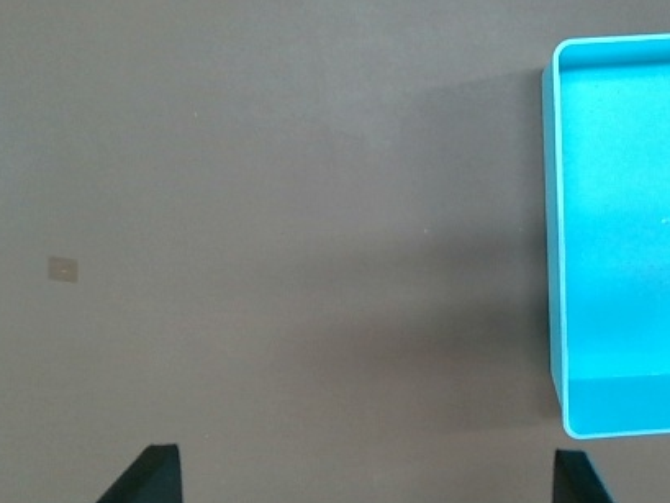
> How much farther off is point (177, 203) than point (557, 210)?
~14.3 cm
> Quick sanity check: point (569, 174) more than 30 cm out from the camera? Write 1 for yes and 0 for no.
1
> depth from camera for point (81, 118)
~61.4 cm
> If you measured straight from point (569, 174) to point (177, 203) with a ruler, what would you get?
~36.3 cm
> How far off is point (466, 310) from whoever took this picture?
~59.1 cm
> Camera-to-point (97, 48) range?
~59.9 cm
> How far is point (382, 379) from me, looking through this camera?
~61.6 cm
